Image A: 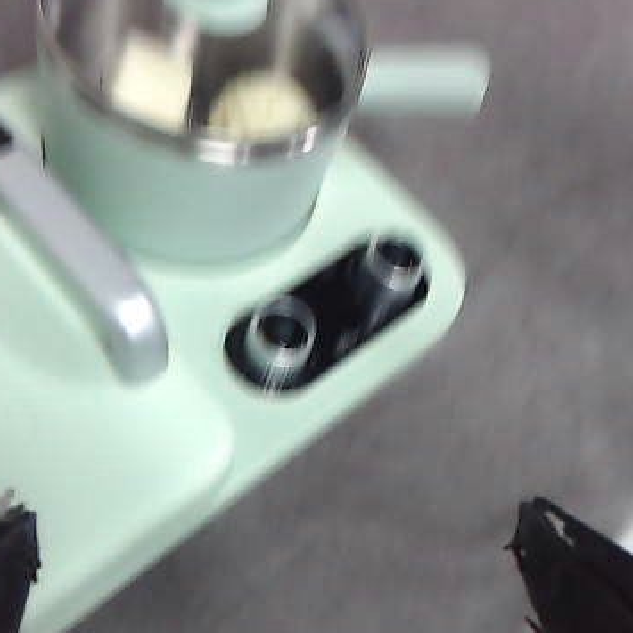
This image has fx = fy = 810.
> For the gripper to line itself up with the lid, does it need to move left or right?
left
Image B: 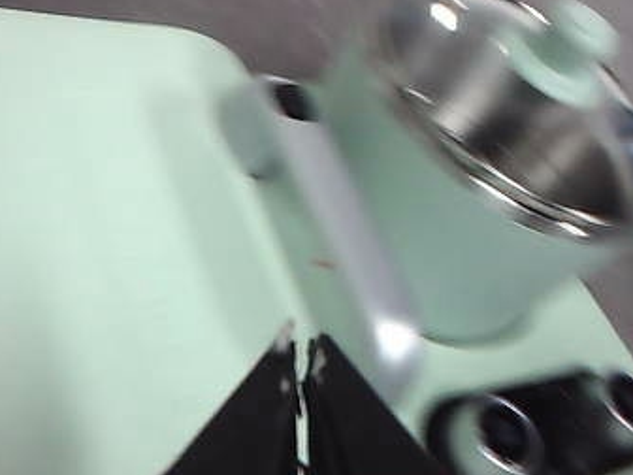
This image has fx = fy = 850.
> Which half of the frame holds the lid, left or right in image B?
right
